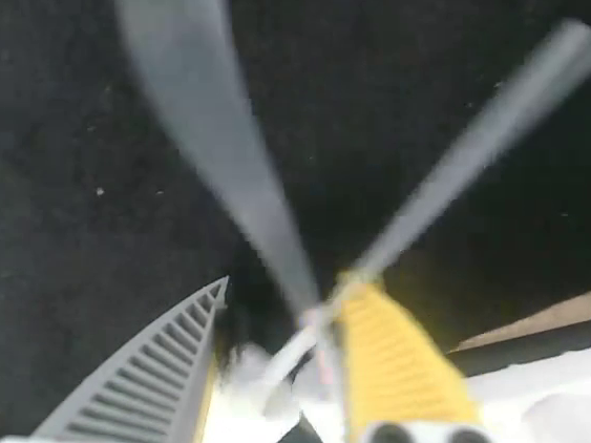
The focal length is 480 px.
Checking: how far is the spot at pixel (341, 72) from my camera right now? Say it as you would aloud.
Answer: One hundred twenty-two millimetres
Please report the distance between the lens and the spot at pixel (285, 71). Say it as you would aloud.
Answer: One hundred twenty-two millimetres
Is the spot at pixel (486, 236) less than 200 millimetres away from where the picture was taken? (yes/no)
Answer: Yes
